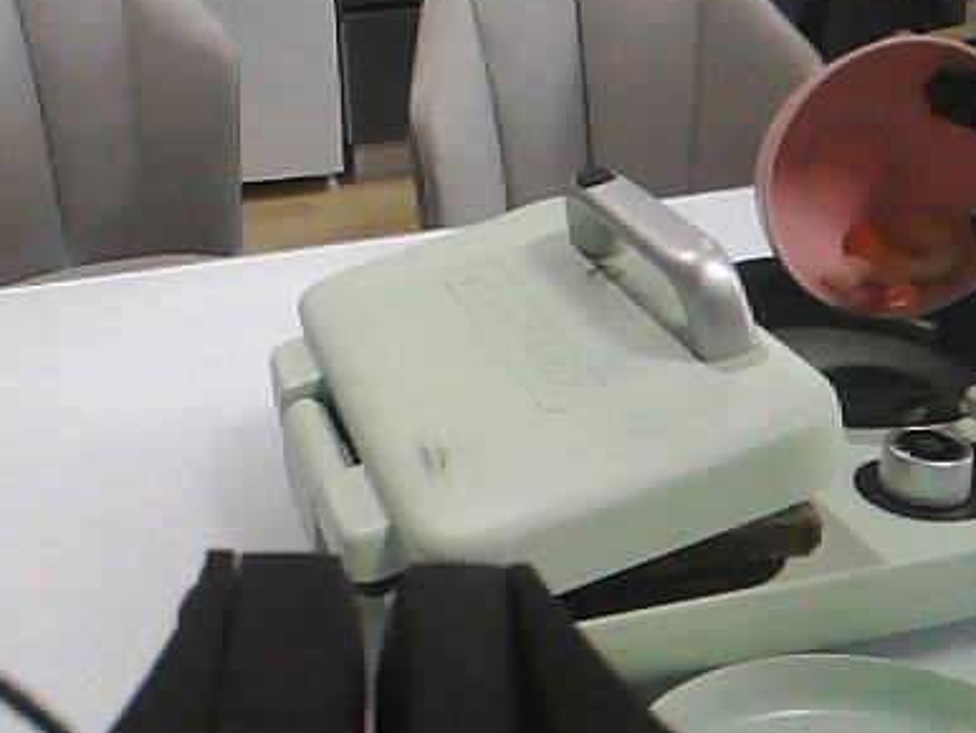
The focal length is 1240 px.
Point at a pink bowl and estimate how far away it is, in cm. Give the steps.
Position in the image: (853, 152)
Opposite edges: (862, 48), (913, 313)
Span in pixels = √((913 - 862)² + (313 - 48)²) = 270 px
Real span ≈ 12.9 cm
Distance from the camera = focal length × real span / span in pixels = 1240 × 12.9 / 270 = 59.2 cm
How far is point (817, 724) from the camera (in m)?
0.457
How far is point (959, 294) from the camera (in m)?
0.594
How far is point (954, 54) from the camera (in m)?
0.577
